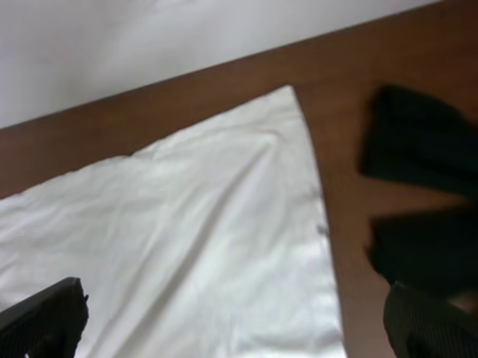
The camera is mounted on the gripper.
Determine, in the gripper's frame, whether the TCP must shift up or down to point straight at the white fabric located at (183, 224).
down
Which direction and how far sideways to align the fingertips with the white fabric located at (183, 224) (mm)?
left 61
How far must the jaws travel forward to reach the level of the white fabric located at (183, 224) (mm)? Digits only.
247
